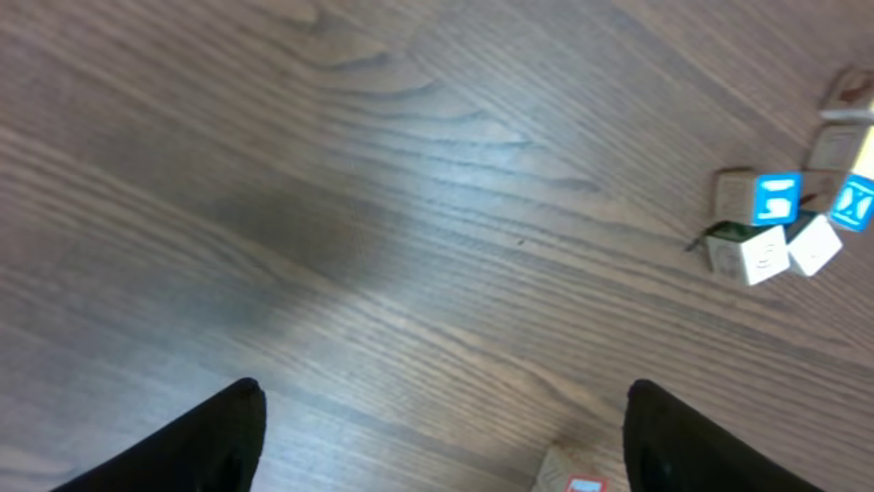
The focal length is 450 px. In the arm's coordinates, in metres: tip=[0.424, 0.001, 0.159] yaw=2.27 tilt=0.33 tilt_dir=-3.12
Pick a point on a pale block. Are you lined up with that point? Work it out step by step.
Pale block: pixel (814, 243)
Spot straight below the gripper: (376, 248)
Offset right in the picture ≈ 0.271 m
Offset up in the picture ≈ 0.002 m
Picture right, in the arm's axes = (cos(yaw), sin(yaw)) = (cos(2.27), sin(2.27)) = (-0.644, 0.765)
Picture up, in the arm's axes = (-sin(yaw), cos(yaw)) = (-0.765, -0.644)
Move = offset right * picture right + offset up * picture up = 0.271 * (-0.644, 0.765) + 0.002 * (-0.765, -0.644) = (-0.176, 0.206) m
New position = tip + move = (0.424, 0.001) + (-0.176, 0.206) = (0.248, 0.207) m
Length of the move = sqrt((-0.176)^2 + 0.206^2) = 0.271 m
Lined up (within 0.02 m)? 0.271 >= 0.02, so no
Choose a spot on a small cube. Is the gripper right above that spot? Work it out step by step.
Small cube: pixel (757, 197)
Spot straight below the gripper: (376, 248)
Offset right in the picture ≈ 0.221 m
Offset up in the picture ≈ 0.031 m
Picture right, in the arm's axes = (cos(yaw), sin(yaw)) = (cos(2.27), sin(2.27)) = (-0.644, 0.765)
Picture up, in the arm's axes = (-sin(yaw), cos(yaw)) = (-0.765, -0.644)
Move = offset right * picture right + offset up * picture up = 0.221 * (-0.644, 0.765) + 0.031 * (-0.765, -0.644) = (-0.166, 0.149) m
New position = tip + move = (0.424, 0.001) + (-0.166, 0.149) = (0.258, 0.150) m
Length of the move = sqrt((-0.166)^2 + 0.149^2) = 0.223 m
Lined up (within 0.02 m)? 0.223 >= 0.02, so no
